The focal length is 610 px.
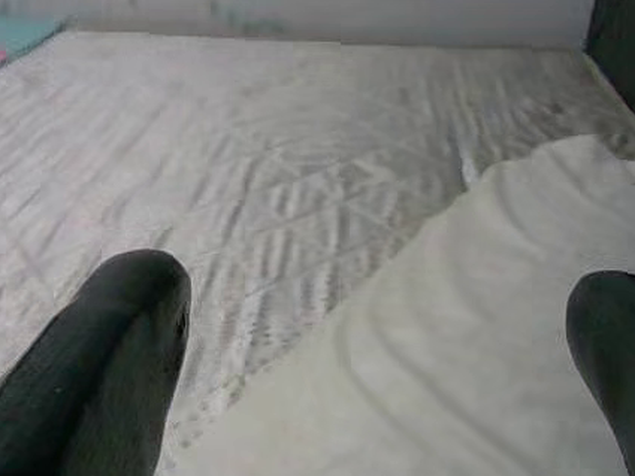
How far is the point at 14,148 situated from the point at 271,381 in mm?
706

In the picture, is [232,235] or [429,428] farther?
[232,235]

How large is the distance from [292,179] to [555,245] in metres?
0.45

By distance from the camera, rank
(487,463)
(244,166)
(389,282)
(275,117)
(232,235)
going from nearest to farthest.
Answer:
1. (487,463)
2. (389,282)
3. (232,235)
4. (244,166)
5. (275,117)

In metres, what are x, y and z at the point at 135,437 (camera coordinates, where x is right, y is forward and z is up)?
(-0.024, 0.081, -0.026)

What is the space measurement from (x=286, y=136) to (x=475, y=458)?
70.5 cm

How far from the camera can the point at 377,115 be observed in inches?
40.23

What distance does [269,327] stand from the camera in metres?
0.62

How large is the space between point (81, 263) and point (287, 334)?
10.46 inches

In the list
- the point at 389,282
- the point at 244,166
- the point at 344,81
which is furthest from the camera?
the point at 344,81

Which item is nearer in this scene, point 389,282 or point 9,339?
point 389,282

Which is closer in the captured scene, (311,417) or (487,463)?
(487,463)

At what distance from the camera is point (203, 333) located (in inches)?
24.17

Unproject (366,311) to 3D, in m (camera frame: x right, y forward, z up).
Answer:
(0.037, 0.447, -0.054)

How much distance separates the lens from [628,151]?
0.92 m

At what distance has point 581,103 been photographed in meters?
1.05

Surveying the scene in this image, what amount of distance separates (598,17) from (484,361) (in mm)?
1069

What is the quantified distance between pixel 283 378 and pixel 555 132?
73.4 centimetres

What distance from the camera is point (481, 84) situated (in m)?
1.12

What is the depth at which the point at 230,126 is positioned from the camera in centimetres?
99.3

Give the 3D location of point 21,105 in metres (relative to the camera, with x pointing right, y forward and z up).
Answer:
(-0.499, 1.068, 0.225)

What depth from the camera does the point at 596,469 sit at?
324 millimetres

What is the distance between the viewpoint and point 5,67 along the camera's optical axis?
3.957 ft
